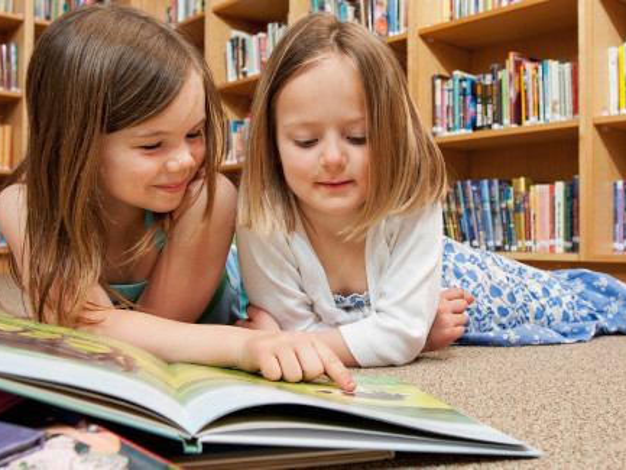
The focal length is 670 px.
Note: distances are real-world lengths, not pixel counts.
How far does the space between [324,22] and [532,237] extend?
1.51 metres

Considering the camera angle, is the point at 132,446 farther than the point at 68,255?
No

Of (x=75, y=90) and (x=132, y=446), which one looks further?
(x=75, y=90)

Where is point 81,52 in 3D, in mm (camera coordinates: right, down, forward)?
(-289, -229, 866)

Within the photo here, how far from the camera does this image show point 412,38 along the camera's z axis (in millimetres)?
2490

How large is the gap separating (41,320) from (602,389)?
69 centimetres

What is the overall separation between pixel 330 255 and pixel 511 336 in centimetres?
37

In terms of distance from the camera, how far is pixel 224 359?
677 mm

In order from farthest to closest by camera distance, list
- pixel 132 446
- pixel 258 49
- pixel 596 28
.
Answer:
pixel 258 49
pixel 596 28
pixel 132 446

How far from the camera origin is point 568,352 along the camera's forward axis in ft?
3.42

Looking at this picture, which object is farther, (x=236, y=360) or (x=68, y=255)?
(x=68, y=255)

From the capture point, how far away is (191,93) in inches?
35.1

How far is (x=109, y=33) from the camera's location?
2.89 feet

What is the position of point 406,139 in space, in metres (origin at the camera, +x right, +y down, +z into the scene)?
(0.13, -0.13, 0.91)

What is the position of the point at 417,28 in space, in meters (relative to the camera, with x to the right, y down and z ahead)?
(0.39, -0.78, 2.48)

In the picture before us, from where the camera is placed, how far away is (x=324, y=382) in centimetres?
60

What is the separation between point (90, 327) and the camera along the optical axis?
0.82 meters

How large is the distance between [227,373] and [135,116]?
16.2 inches

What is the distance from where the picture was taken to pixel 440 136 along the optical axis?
2487 mm

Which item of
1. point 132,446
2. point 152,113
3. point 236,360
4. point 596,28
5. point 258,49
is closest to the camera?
point 132,446

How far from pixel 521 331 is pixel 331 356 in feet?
2.19

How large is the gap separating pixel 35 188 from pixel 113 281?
193 millimetres

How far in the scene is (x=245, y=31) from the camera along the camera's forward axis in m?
3.57
